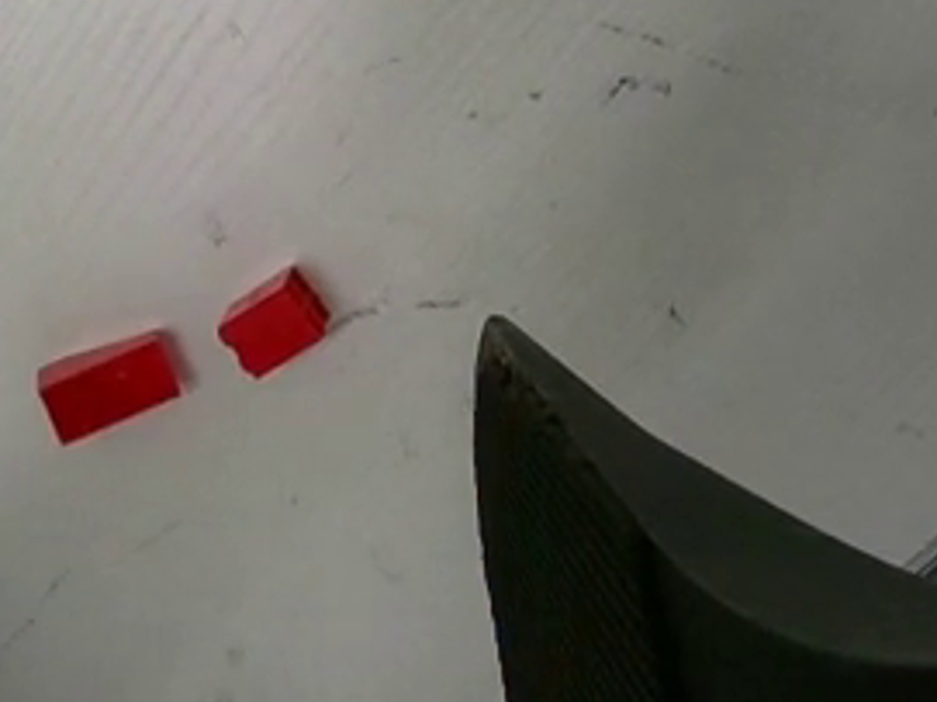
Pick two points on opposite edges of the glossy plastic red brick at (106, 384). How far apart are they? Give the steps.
Actual span ≈ 3.5 cm
Endpoints: (45, 409), (180, 356)
Span in the image = √((180 - 45)² + (409 - 356)²) = 145 px
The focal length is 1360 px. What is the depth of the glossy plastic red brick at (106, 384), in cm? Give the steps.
Distance = focal length × actual span / span in the image = 1360 × 3.5 / 145 = 32.8 cm
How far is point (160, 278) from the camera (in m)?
0.34
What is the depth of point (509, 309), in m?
0.32
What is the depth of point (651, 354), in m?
0.32
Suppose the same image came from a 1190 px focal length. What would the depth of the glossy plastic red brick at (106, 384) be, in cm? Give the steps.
Distance = focal length × actual span / span in the image = 1190 × 3.5 / 145 = 28.7 cm
